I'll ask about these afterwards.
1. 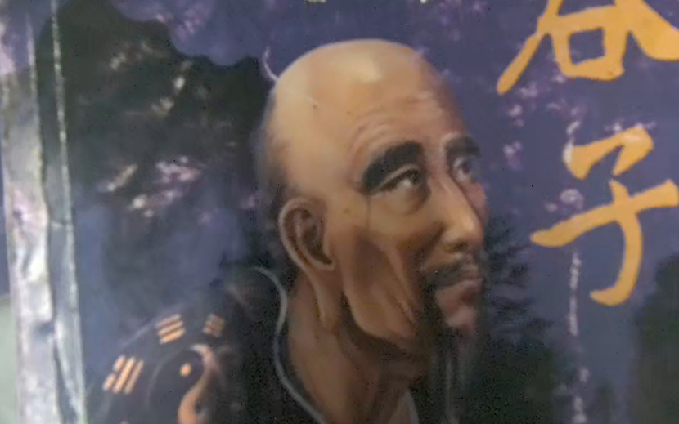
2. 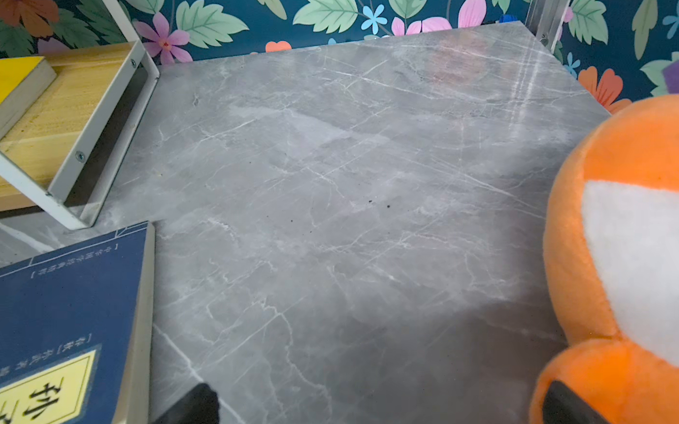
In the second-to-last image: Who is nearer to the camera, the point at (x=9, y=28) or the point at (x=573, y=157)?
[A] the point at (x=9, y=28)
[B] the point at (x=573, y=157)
A

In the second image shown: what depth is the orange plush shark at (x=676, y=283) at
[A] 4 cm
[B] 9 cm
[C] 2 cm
B

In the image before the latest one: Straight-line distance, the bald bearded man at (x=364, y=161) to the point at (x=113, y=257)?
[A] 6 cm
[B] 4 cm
B

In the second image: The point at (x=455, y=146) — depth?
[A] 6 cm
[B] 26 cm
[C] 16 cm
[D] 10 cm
B

